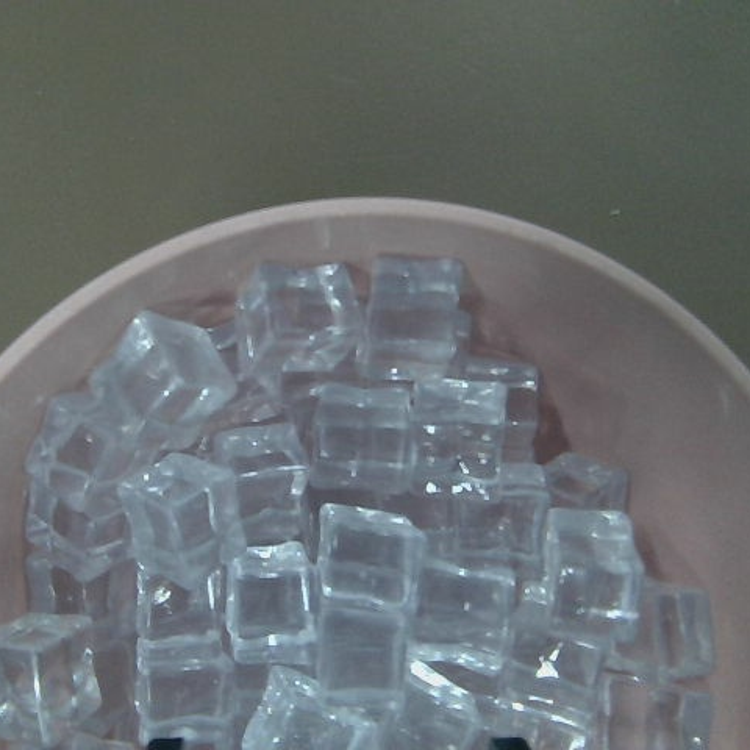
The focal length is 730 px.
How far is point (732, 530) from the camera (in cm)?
16.9
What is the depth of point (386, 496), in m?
0.177
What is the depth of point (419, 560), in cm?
17.7
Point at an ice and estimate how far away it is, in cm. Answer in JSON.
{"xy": [269, 602], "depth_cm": 17.3}
